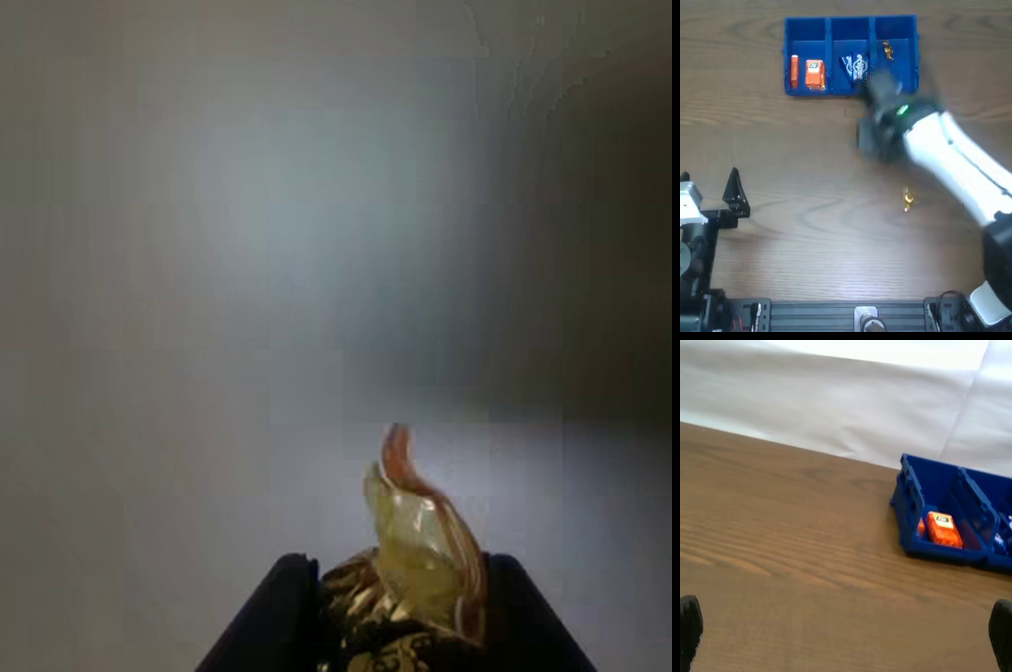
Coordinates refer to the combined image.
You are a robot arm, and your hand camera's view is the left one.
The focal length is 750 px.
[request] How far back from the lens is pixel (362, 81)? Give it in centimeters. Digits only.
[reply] 16.7
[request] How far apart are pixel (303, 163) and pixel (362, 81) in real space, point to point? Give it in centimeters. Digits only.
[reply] 2.3
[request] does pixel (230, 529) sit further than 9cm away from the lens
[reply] Yep.
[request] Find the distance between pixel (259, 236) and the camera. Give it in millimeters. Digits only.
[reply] 179
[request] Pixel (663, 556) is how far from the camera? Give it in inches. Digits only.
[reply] 6.7
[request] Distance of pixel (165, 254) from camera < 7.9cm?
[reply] Nope.
